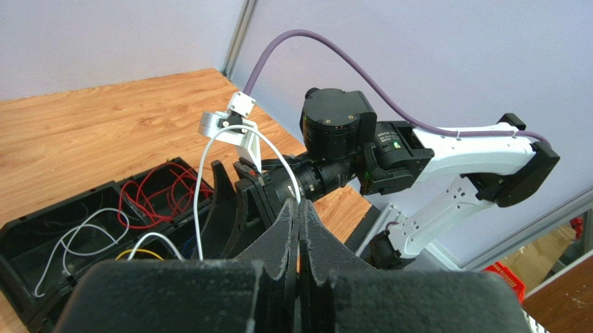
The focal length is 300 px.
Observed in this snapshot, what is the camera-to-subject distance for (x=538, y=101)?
2.147ft

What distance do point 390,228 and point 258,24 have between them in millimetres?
748

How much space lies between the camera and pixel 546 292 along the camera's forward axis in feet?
6.353

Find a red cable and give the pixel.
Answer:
(154,194)

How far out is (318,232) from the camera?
99 millimetres

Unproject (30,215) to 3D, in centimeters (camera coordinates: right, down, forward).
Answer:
(-37.2, 6.4, 40.9)

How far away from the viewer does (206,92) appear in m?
0.921

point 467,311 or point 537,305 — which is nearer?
point 467,311

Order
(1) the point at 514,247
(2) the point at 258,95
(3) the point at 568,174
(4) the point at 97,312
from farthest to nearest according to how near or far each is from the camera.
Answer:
(2) the point at 258,95 > (1) the point at 514,247 > (3) the point at 568,174 > (4) the point at 97,312

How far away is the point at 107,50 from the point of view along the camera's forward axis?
2.264 ft

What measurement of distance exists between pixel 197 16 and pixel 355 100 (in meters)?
0.724

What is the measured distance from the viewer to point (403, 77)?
0.785 metres

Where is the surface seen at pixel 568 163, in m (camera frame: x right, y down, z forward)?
(0.600, -0.013, 0.665)

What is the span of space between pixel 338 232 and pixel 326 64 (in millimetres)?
486

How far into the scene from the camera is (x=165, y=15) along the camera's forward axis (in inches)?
29.29

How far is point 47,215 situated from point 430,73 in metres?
0.817

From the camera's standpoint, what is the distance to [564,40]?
597mm

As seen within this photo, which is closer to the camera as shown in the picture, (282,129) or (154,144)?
(154,144)
